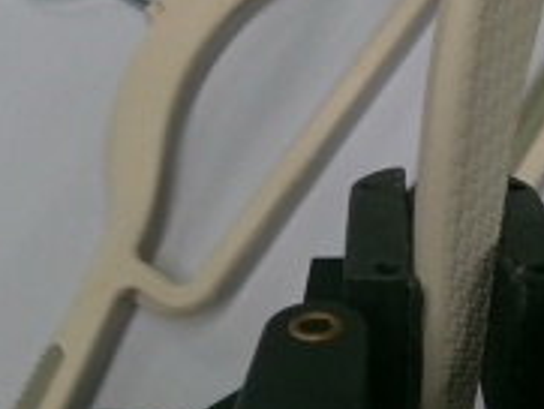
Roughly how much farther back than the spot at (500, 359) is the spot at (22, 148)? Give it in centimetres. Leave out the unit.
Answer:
13.8
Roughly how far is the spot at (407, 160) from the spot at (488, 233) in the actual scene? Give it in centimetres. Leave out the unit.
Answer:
10.4
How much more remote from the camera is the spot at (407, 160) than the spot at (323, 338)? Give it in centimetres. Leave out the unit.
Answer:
11.3
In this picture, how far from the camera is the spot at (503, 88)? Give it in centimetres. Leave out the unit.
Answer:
7.7
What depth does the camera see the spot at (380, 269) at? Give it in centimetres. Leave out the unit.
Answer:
8.2
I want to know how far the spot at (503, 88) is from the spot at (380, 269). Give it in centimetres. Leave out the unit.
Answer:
2.7
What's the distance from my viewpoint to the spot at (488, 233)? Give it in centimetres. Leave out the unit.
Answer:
8.3
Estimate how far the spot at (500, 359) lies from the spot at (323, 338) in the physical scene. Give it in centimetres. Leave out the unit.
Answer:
2.5
